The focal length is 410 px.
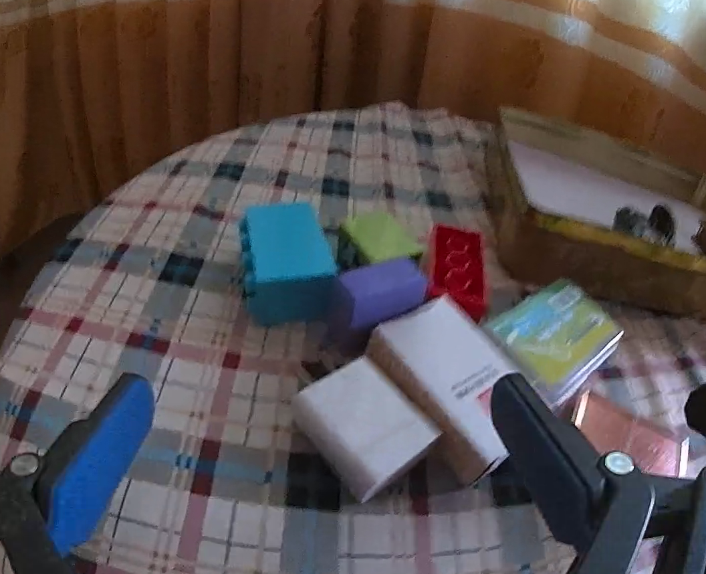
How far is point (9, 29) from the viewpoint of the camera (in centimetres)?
57.9

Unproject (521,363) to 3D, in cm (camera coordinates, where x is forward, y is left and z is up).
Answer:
(16.8, -7.4, -3.4)

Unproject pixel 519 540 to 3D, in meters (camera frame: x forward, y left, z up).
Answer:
(0.130, -0.068, -0.101)

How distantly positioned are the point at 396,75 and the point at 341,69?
9.0cm

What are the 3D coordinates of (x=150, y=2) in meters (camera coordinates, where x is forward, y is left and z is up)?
(0.566, 0.377, 0.537)

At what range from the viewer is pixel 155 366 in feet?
0.536

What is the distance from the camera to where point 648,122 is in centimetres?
40.6

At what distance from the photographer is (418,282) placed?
0.178 metres

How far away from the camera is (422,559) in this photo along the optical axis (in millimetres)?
124

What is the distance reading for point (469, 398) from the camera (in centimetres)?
15.1

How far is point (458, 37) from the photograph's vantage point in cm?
45.2

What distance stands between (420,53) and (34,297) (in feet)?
1.754

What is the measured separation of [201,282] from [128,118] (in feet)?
2.445

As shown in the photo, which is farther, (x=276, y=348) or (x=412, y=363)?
(x=276, y=348)

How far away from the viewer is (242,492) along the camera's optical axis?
13.3 centimetres

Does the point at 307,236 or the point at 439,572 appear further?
the point at 307,236

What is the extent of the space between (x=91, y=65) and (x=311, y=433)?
3.207 ft

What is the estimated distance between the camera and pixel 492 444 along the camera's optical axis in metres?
0.137

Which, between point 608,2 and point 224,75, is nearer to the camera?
point 608,2

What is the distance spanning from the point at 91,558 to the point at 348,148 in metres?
0.338

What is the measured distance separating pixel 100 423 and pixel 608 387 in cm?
23.1

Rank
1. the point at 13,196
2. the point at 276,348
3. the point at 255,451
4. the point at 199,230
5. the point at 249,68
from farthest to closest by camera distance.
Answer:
the point at 13,196 > the point at 249,68 > the point at 199,230 > the point at 276,348 > the point at 255,451

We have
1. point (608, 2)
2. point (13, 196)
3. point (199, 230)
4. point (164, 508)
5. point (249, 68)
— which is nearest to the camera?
point (164, 508)
